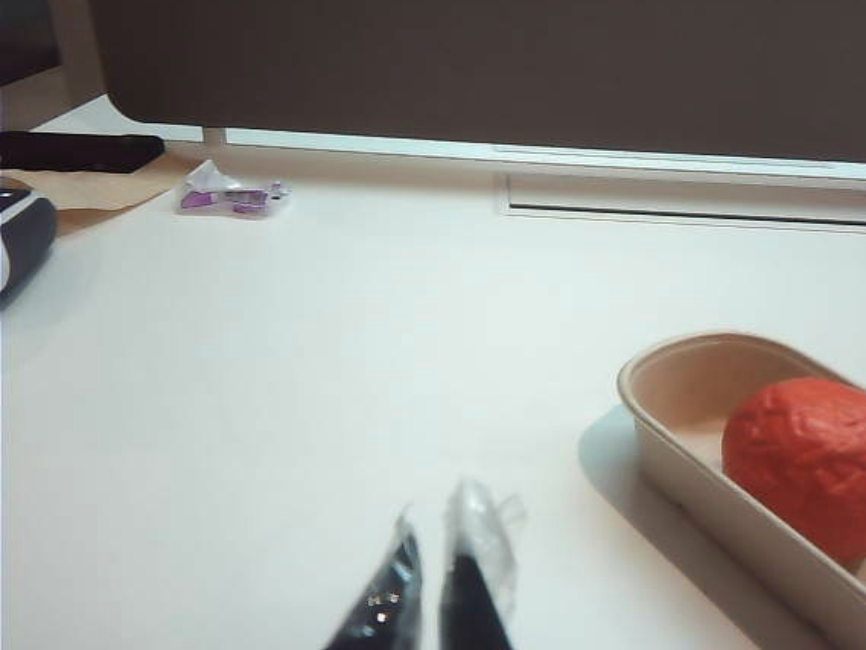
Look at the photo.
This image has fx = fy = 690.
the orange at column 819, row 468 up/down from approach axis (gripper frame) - 0.106 meters down.
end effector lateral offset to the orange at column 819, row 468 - 0.128 meters to the right.
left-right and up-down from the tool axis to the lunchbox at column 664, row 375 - 0.091 meters to the right and 0.131 meters down.
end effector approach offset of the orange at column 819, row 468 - 0.131 meters.
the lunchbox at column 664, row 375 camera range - 0.353 meters.
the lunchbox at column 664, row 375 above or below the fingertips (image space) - Above.
